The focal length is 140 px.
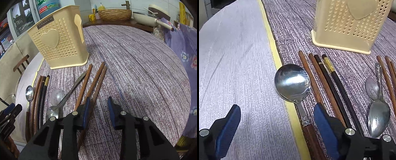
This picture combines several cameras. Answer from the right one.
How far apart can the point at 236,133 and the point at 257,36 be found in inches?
7.28

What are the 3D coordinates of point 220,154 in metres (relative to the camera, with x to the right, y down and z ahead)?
(-0.043, 0.045, 0.061)

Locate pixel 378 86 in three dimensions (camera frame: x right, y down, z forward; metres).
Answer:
(0.135, 0.012, 0.197)

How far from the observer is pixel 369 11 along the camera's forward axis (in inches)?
7.30

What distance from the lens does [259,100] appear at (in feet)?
0.519

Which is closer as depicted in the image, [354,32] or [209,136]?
[209,136]

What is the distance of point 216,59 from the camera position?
191mm

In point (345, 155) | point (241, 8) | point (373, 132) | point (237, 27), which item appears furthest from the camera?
point (241, 8)

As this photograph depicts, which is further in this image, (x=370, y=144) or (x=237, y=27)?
(x=237, y=27)

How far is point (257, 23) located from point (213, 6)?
75.7cm

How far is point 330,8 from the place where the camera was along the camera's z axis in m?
0.190

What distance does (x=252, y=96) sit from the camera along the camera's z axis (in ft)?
0.527

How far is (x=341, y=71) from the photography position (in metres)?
0.213

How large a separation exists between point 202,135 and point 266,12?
33.5 cm

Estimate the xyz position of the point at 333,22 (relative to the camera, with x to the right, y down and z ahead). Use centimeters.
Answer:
(6.3, -9.5, 21.2)

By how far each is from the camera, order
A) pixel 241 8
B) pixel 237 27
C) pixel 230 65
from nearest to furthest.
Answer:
pixel 230 65 → pixel 237 27 → pixel 241 8

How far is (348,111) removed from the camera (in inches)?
6.51

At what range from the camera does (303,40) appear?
0.253m

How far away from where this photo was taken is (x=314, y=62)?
8.28 inches

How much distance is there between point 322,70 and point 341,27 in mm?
89

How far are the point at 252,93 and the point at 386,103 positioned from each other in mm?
186

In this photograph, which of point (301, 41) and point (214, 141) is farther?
point (301, 41)

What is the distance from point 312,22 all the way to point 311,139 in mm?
271
